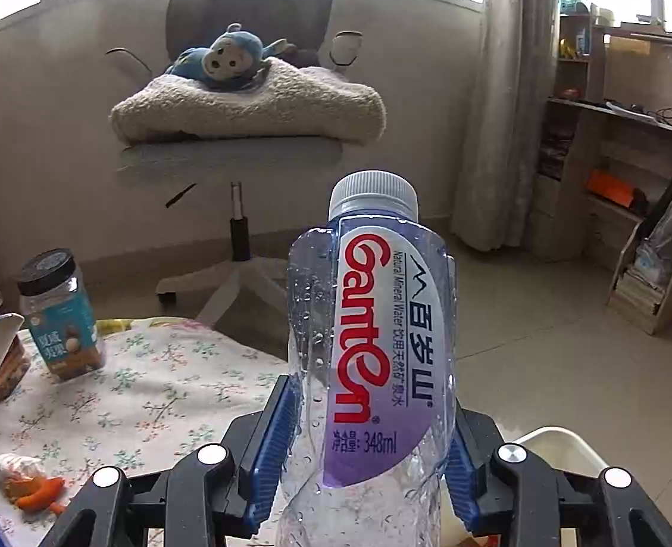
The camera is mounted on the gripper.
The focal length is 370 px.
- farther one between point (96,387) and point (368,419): point (96,387)
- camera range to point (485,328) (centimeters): 99.2
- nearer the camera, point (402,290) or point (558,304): point (402,290)
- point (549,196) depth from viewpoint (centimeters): 133.3
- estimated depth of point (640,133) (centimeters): 107.3
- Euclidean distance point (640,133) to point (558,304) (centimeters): 88.0
